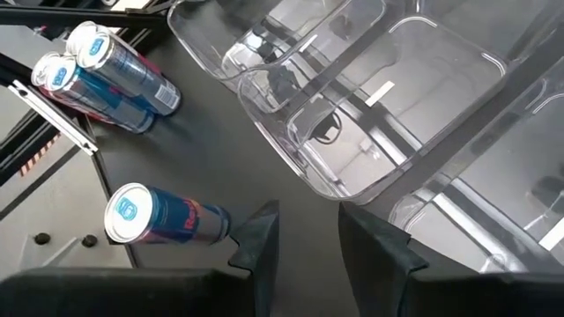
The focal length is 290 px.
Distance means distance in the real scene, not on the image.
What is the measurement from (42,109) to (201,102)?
279 mm

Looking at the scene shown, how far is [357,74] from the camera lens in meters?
0.368

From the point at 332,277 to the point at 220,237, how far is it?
0.142 meters

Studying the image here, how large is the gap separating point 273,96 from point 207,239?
8.19 inches

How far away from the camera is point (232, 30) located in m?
0.473

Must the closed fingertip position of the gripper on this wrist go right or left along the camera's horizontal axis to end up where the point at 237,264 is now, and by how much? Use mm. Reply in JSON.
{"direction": "left", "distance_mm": 20}

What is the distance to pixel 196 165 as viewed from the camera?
415 millimetres

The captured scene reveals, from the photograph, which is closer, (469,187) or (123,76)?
(469,187)

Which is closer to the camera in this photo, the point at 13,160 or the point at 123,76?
the point at 123,76

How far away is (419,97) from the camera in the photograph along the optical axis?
33.2 centimetres

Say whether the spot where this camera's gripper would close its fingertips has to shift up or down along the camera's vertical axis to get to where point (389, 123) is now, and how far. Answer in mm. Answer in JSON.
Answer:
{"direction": "up", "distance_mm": 62}

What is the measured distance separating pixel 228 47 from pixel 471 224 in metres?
0.412

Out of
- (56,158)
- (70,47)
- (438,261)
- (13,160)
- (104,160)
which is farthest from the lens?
(56,158)

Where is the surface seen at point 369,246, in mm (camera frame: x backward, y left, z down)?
(-77, -23, 23)

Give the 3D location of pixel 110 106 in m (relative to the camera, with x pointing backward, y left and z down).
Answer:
(-0.403, 0.244, -0.077)

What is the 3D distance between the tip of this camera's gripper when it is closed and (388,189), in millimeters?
231

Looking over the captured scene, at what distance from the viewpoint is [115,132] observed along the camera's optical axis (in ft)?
1.633

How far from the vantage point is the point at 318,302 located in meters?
0.305

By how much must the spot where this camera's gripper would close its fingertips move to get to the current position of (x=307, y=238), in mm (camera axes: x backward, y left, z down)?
(-220, -19, 70)

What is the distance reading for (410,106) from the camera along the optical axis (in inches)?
13.11

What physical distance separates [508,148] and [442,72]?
10.9cm

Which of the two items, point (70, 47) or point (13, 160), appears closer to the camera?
point (70, 47)

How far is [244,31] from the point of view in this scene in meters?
0.463

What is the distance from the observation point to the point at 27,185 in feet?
6.465

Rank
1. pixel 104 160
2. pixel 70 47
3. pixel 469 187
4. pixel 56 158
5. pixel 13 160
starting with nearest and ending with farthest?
pixel 469 187, pixel 70 47, pixel 104 160, pixel 13 160, pixel 56 158

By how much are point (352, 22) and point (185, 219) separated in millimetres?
337

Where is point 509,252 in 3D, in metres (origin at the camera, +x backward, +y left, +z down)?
(-0.261, -0.209, 0.084)
